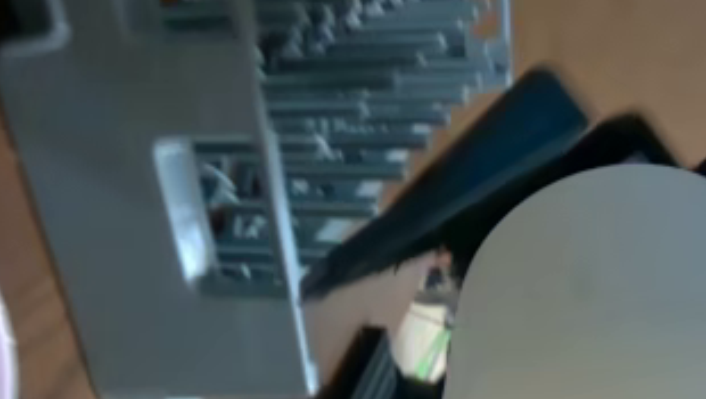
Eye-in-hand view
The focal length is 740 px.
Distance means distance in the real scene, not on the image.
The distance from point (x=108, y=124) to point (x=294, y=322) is 0.096 m.
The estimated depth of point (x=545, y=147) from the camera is 0.181 m.
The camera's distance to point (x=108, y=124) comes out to 0.268 m.
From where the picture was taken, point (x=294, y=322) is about 0.278 m away.
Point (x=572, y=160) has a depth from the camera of 0.185 m.
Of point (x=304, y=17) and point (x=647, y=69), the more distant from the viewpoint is point (x=647, y=69).
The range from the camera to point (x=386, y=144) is 0.459 m.
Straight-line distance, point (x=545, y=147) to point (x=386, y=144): 0.279 m.
